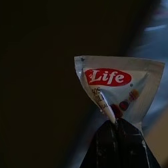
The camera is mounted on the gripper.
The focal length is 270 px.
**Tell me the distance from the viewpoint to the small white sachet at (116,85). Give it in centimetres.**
10.9 cm or so.

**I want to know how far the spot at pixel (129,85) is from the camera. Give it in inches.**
It's about 4.4 in away.

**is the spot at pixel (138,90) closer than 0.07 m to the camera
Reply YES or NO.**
NO

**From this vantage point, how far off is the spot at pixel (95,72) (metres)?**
It's about 0.109 m away.

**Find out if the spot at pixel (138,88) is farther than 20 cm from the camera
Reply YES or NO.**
NO

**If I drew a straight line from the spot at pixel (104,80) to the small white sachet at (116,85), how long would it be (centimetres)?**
About 0.6 cm, straight-line.

